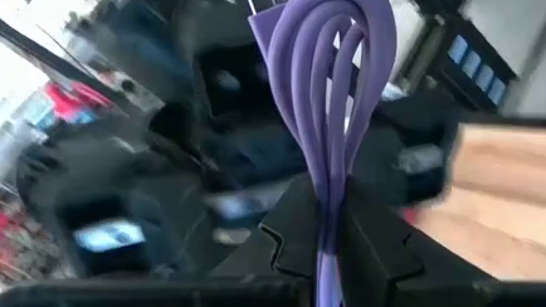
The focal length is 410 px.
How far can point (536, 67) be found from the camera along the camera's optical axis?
1773mm

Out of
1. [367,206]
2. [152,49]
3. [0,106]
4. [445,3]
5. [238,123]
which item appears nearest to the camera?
[367,206]

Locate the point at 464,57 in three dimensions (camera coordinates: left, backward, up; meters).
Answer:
(-0.375, -0.765, 0.188)

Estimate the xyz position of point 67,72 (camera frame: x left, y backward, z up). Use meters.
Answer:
(0.798, -1.601, 0.317)

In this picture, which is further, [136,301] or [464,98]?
[464,98]

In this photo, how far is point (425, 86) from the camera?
2.433 feet

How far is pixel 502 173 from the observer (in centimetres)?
50.7

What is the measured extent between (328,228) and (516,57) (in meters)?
2.233

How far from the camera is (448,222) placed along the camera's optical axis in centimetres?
53.4

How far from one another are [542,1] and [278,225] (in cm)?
248.6

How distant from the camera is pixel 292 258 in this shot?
0.064 m

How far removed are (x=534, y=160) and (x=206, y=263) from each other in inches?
18.29

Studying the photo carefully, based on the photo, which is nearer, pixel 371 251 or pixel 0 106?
pixel 371 251

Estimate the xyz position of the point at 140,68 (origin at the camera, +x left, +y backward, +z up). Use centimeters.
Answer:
(6.8, -21.2, 4.4)

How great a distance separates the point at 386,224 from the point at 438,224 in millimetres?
518

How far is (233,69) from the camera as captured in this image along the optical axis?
18.1 cm

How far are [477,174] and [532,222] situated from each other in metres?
0.108

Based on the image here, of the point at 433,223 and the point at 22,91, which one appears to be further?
the point at 22,91

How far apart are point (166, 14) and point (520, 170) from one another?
466mm

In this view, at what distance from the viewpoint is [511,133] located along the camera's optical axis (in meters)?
0.525

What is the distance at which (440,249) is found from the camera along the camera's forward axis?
0.067m

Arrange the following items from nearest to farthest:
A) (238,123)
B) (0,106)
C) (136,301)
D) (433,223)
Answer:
(136,301)
(238,123)
(433,223)
(0,106)

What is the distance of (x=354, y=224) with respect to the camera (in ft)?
0.255
